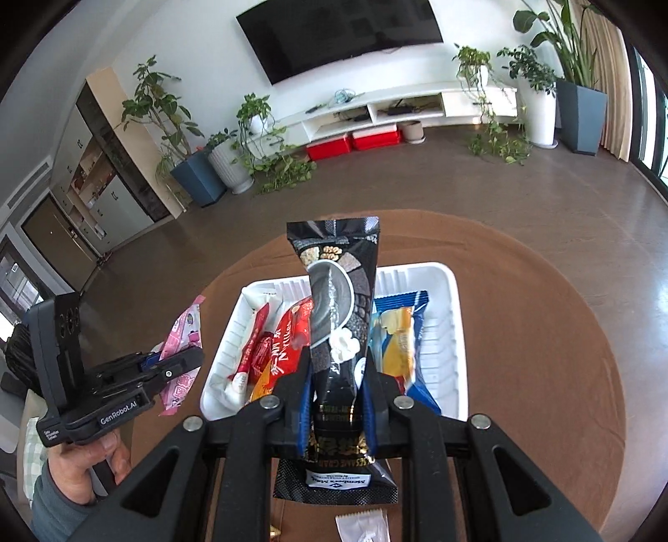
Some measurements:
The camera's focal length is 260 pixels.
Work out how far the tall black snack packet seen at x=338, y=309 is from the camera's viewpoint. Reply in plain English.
Maybe 3.8 in.

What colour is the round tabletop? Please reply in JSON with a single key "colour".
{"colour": "brown"}

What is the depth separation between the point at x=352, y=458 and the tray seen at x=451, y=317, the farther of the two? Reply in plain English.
The tray seen at x=451, y=317 is farther by 5.3 in.

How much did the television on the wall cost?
I can't tell the television's price from the photo.

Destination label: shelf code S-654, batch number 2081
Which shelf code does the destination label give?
Shelf code S-654

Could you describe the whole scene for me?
A gripper holds a tall packet above a round table, where a tray contains several colourful snack packages. On the left, a hand holds another gripper device with a pink wrapped item in its jaws. Behind them is a bright living room with a wall-mounted TV, a low white cabinet and lots of potted plants.

